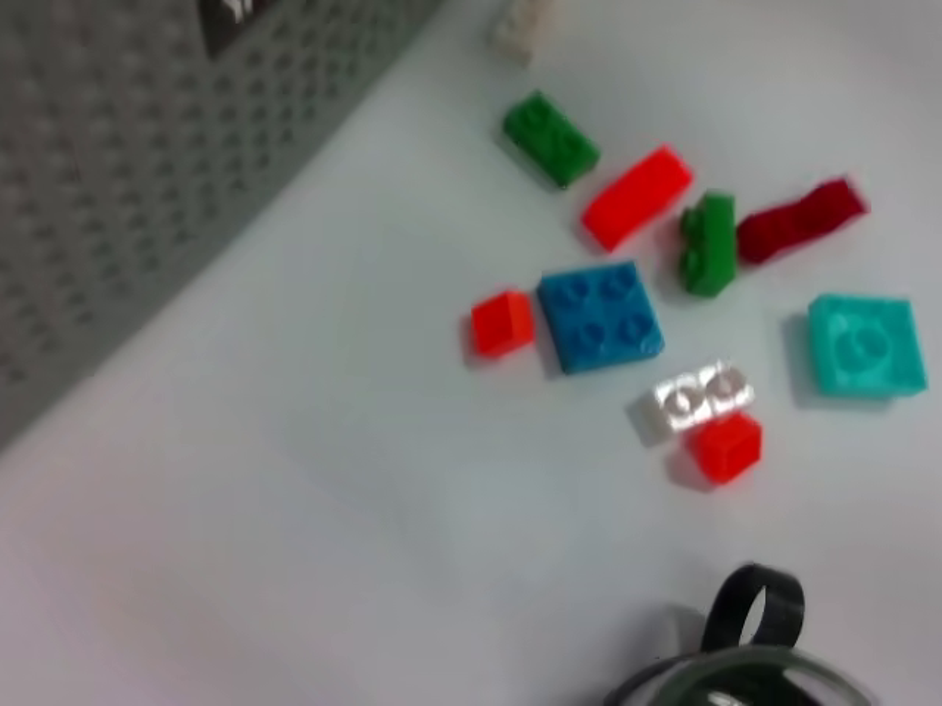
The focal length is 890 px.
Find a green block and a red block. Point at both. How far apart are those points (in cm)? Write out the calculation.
Green block: at (537, 128), depth: about 29.5 cm
Red block: at (655, 183), depth: about 28.5 cm
Difference across the image: about 4.2 cm
Depth difference = 29.5 - 28.5 = 1.0 cm
Distance = sqrt(difference across the image^2 + depth difference^2) = sqrt(4.2^2 + 1.0^2) = 4.3 cm
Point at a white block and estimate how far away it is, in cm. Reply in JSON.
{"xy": [518, 33], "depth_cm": 30.8}
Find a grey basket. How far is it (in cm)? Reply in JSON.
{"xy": [152, 128], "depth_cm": 18.3}
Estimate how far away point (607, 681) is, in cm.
24.3
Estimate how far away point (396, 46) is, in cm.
28.2
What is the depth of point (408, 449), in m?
0.257
